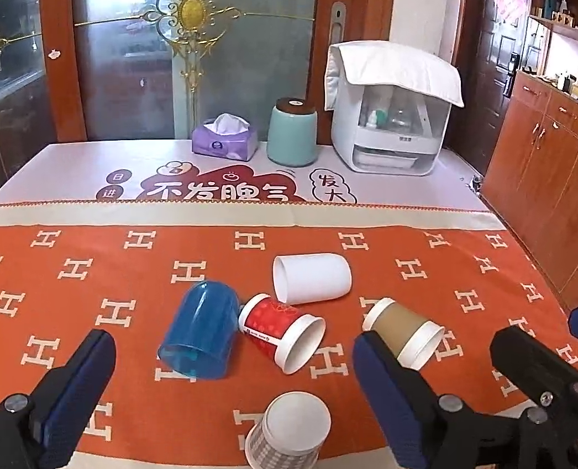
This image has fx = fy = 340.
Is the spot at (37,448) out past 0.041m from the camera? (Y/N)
Y
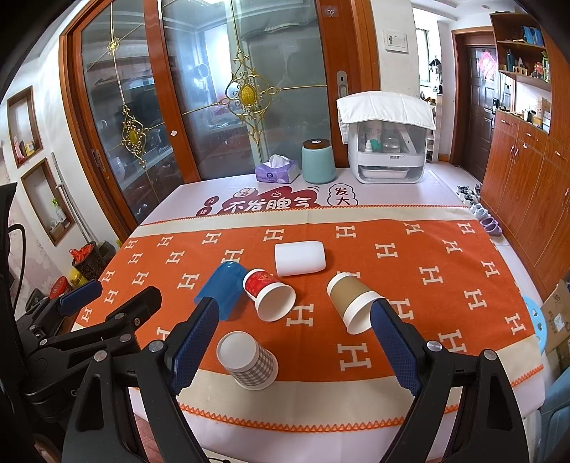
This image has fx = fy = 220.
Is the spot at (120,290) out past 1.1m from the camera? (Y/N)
N
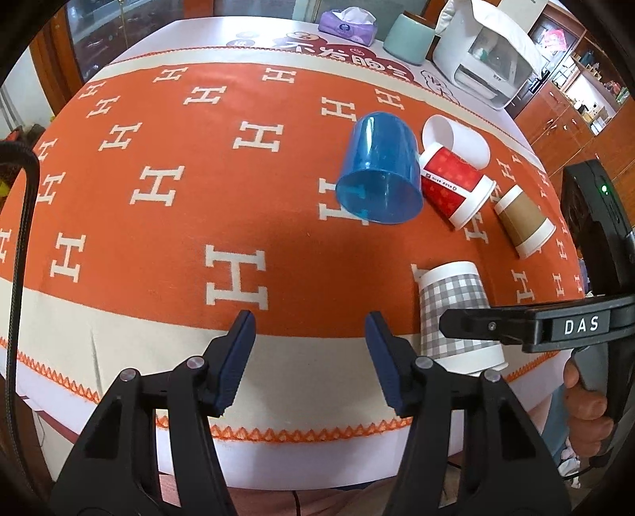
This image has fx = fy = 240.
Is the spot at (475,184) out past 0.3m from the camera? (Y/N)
N
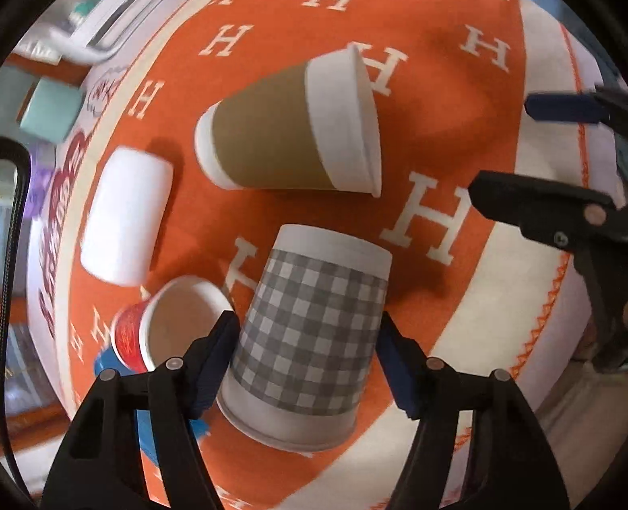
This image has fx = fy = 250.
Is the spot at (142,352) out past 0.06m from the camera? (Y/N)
Y
